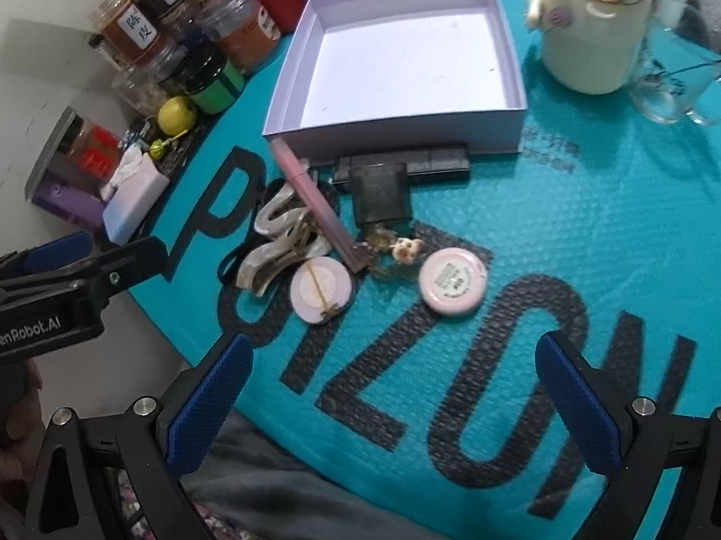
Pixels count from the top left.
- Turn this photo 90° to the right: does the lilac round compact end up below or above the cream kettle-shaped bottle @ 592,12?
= above
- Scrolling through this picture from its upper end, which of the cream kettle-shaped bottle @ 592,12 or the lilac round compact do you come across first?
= the cream kettle-shaped bottle
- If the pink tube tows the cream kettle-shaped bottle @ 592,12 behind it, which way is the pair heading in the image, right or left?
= left
